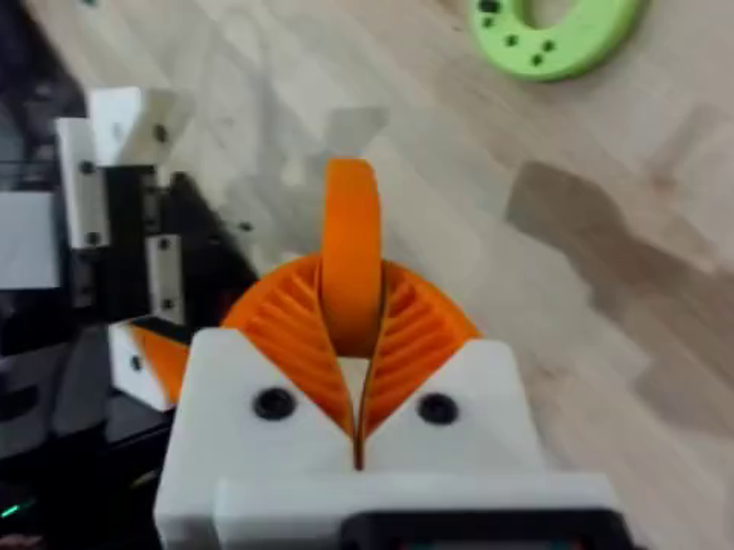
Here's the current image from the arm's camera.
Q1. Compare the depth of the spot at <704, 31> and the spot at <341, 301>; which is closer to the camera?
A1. I'd say the spot at <341, 301>.

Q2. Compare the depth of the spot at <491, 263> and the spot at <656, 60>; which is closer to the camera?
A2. I'd say the spot at <656, 60>.

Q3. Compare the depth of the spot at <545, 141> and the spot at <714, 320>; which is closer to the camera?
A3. I'd say the spot at <714, 320>.

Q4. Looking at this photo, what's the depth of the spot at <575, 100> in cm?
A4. Roughly 31.9 cm from the viewpoint.

